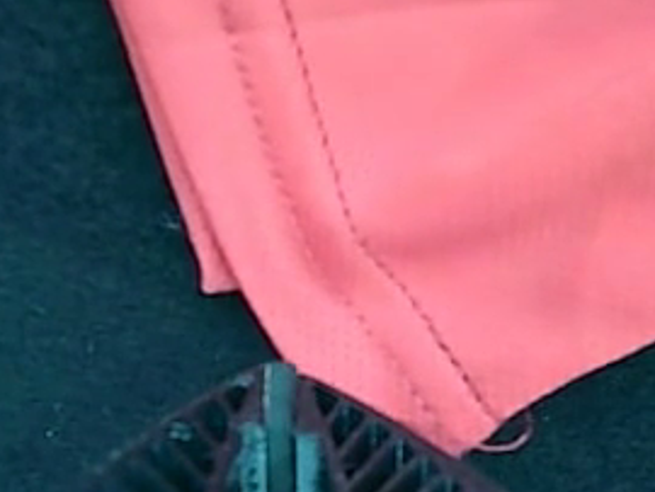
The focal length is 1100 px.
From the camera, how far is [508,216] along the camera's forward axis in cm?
13.7

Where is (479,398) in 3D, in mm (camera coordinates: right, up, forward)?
(19, -20, 141)

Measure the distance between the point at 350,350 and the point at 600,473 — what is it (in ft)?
0.15

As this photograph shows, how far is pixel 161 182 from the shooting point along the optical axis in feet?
0.50

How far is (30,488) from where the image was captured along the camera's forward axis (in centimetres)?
16.6

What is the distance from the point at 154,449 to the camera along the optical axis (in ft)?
0.36

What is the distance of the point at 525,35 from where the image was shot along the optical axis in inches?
5.34

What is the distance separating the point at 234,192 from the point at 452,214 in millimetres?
27

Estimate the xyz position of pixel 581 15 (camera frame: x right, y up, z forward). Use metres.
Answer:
(0.032, 0.029, 0.135)

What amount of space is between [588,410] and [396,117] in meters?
0.05

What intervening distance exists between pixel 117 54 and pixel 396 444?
67 millimetres

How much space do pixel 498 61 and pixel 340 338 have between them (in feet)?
0.13

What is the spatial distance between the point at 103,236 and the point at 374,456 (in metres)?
0.06

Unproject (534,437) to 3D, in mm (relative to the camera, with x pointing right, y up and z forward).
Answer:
(30, -28, 159)

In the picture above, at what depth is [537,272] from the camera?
5.49 inches

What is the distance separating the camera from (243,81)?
0.449ft

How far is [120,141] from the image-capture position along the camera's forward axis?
15.0 centimetres

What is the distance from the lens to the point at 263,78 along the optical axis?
0.448ft
